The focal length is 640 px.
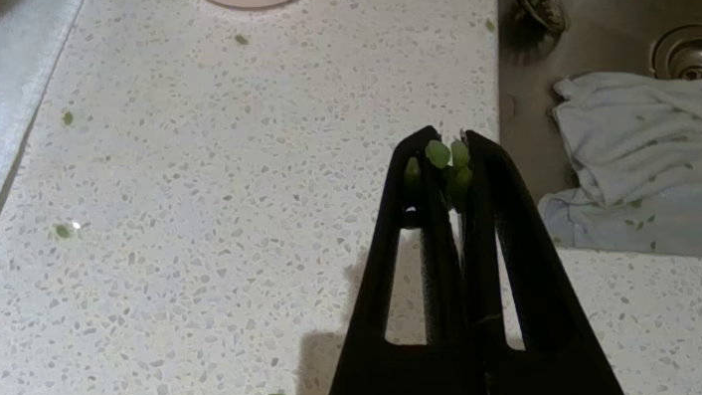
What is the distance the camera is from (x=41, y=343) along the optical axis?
12.50 inches

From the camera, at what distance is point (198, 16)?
38.8 cm

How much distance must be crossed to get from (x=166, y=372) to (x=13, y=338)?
79mm

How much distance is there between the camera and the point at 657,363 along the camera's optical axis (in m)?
0.286

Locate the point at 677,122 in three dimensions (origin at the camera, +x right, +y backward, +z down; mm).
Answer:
(302, -566, -69)

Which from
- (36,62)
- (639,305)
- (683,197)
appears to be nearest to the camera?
(639,305)

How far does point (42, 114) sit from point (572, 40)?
0.499 meters

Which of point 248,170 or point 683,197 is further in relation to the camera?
point 683,197

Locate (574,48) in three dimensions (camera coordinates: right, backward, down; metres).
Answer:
(0.230, -0.636, -0.153)

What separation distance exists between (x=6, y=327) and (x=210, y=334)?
0.100m

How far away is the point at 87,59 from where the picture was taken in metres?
0.381

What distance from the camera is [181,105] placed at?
364 mm

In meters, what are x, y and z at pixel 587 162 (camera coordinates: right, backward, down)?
(0.217, -0.570, -0.032)

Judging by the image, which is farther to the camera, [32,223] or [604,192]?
[604,192]

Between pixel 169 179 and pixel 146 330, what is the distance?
80 millimetres

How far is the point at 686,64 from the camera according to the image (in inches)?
24.17

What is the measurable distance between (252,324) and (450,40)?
19.3 centimetres

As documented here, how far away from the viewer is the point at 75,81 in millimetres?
375

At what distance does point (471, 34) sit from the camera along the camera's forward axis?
366 mm

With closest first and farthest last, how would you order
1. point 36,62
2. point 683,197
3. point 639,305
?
point 639,305
point 36,62
point 683,197

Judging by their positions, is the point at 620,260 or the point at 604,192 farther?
the point at 604,192

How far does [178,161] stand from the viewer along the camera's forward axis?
350 millimetres

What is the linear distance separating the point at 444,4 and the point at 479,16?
0.022m
